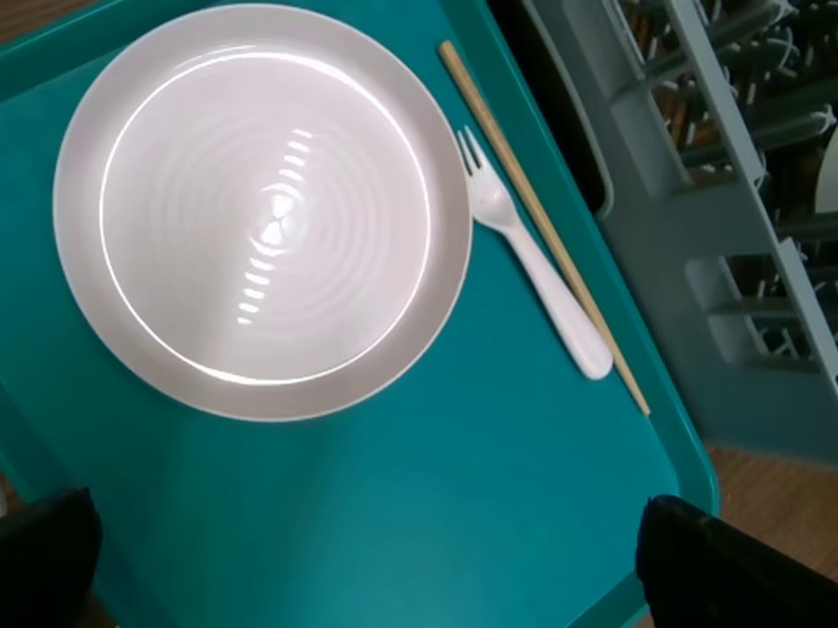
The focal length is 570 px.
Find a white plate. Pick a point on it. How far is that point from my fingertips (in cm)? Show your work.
Where the fingertips would meet: at (363, 516), depth ≈ 9.5 cm
White plate: at (261, 210), depth ≈ 26.8 cm
Ahead = object depth − fingertip depth = 26.8 − 9.5 = 17.3 cm
Right of the fingertips ≈ -5.0 cm
Down from the fingertips ≈ -8.4 cm
Straight-line distance = √(ahead² + right² + down²) = √(17.3² + (-5.0)² + (-8.4)²) = 19.9 cm
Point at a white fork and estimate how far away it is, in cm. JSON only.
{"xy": [491, 199], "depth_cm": 29.7}
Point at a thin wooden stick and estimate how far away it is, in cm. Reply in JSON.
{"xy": [456, 63], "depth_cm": 29.0}
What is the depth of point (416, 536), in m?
0.301
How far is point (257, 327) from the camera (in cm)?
26.8
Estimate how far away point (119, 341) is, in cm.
24.2
